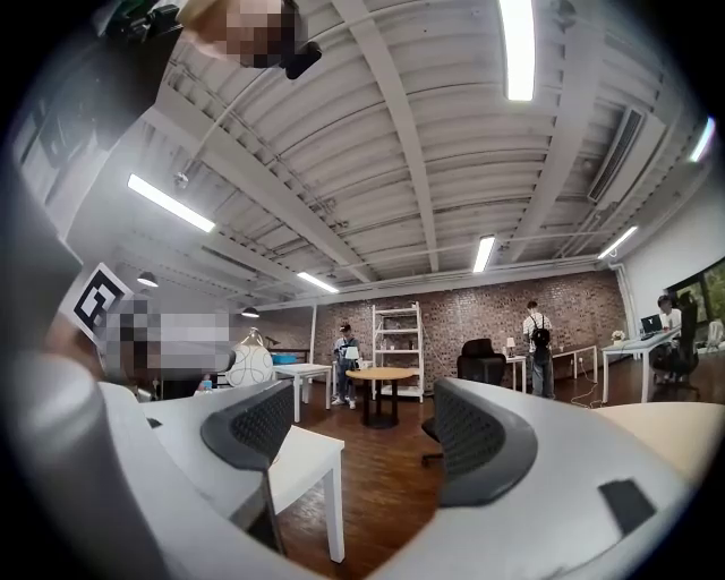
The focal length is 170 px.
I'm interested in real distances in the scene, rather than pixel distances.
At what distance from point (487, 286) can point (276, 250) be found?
193.15 inches

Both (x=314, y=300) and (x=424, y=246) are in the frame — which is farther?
(x=314, y=300)

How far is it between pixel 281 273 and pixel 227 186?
255.3 cm

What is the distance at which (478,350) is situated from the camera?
140.8 cm

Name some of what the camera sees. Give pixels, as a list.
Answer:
- white table (300,454)

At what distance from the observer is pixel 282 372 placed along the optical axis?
236.9 centimetres

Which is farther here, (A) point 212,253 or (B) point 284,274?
(B) point 284,274

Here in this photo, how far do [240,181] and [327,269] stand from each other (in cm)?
299.7

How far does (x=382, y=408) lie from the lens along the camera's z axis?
275.1 cm

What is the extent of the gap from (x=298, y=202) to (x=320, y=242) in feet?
2.31

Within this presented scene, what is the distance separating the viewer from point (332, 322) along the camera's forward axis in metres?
5.05

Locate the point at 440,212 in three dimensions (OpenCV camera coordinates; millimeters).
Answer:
(1174, -1262, 2369)

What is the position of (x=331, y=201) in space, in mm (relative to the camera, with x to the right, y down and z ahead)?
(-458, -1310, 2214)

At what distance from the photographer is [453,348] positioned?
140.11 inches

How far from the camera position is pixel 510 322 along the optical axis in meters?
3.17

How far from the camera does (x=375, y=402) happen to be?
305.6 centimetres

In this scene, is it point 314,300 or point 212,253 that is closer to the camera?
point 212,253

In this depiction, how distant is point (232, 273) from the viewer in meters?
3.56
